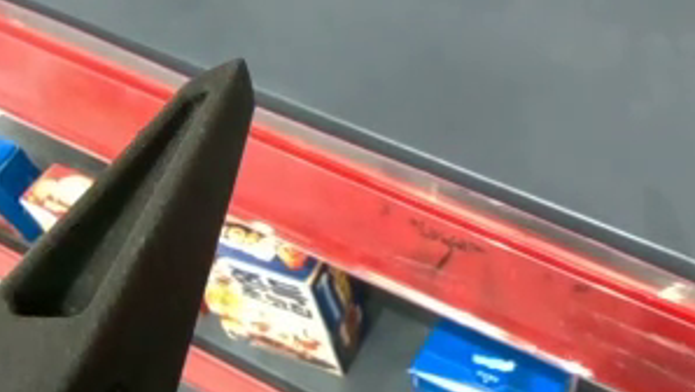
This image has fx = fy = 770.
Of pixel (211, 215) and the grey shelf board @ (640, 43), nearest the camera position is pixel (211, 215).
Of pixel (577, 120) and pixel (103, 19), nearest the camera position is pixel (577, 120).
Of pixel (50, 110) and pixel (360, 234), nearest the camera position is pixel (360, 234).
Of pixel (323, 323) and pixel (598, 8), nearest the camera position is pixel (598, 8).
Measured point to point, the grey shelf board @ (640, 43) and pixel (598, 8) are 2.4cm apart.
